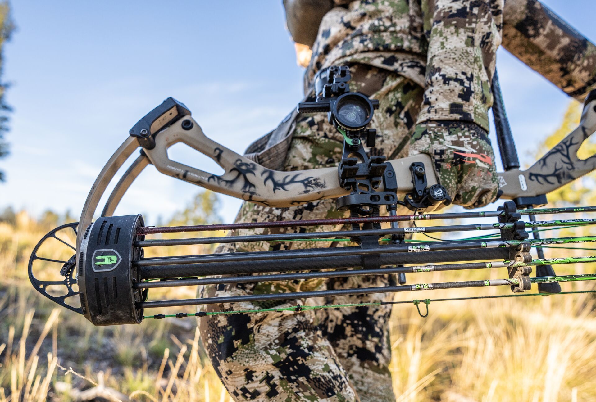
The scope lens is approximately 4.0 cm in width.
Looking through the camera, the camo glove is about 58.0 cm away.
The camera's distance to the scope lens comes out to 58.1 cm.
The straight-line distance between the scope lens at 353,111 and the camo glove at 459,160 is 13.1 cm.
